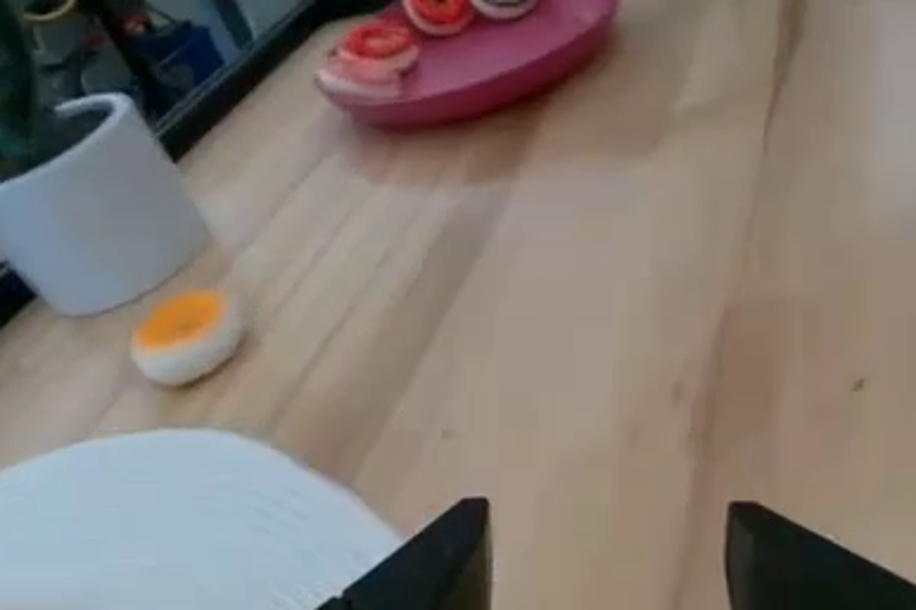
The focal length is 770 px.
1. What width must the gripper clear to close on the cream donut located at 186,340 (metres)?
roughly 0.045 m
